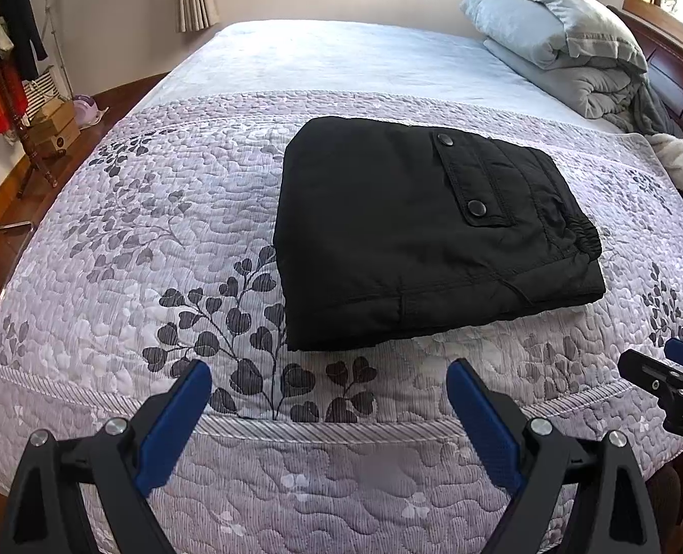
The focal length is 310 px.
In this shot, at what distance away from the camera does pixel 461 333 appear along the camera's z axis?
0.253 meters

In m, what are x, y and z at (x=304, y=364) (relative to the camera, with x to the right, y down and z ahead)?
(-0.028, 0.067, 0.231)

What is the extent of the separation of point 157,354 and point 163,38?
2.172 m

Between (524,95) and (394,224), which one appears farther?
(524,95)

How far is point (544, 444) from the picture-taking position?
6.2 cm

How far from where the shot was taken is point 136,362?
0.214 meters

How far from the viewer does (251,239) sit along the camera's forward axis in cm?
30.1

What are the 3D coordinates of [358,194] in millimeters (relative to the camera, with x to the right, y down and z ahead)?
(14, -65, 238)

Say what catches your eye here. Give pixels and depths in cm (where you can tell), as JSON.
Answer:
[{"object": "dark wooden headboard", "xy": [682, 79]}, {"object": "quilted floral bedspread", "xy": [124, 261], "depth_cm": 27.2}]

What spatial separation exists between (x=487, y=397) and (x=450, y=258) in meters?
0.139

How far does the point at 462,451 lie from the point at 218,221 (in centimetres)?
31.9

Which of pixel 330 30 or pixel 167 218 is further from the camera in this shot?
pixel 330 30

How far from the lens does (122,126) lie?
0.489 meters

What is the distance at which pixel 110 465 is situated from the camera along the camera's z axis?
49 mm

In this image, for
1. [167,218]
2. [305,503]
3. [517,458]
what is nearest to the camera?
[517,458]

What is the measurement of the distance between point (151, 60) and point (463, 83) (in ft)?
6.608

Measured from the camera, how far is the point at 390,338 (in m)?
0.217

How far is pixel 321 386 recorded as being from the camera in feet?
0.737
